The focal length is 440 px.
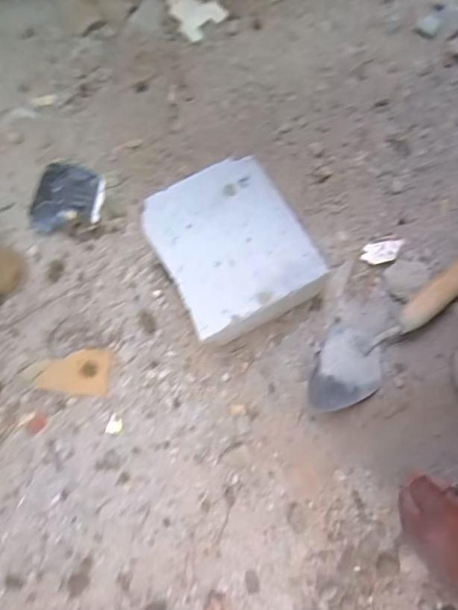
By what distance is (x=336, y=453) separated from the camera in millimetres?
526

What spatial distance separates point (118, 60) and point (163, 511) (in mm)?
651

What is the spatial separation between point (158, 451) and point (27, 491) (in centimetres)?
15.8

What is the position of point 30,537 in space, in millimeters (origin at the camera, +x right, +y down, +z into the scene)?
(-223, 261, 495)

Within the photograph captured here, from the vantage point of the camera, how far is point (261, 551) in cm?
49.2

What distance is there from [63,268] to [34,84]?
1.063 ft

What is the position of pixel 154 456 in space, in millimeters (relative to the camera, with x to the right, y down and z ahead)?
(-88, 180, 522)

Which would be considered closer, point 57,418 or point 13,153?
point 57,418

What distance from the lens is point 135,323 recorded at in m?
0.573

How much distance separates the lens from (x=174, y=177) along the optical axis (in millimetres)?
636

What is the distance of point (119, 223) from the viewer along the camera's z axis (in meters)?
0.610

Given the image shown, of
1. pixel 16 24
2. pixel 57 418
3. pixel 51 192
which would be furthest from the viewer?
pixel 16 24

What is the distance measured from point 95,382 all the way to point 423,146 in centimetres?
54.3

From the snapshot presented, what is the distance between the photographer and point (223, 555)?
494 mm

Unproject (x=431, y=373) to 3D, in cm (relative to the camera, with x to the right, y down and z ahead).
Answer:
(24.5, 8.3, 53.3)

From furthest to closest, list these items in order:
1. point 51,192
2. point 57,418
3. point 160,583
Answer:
1. point 51,192
2. point 57,418
3. point 160,583

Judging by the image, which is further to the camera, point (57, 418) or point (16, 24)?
point (16, 24)

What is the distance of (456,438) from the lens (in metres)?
0.512

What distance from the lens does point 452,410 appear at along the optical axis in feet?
1.713

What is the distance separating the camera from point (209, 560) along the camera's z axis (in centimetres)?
49.2

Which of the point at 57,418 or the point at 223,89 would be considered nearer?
the point at 57,418

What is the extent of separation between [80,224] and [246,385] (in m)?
0.315

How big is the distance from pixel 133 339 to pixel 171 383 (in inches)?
3.08
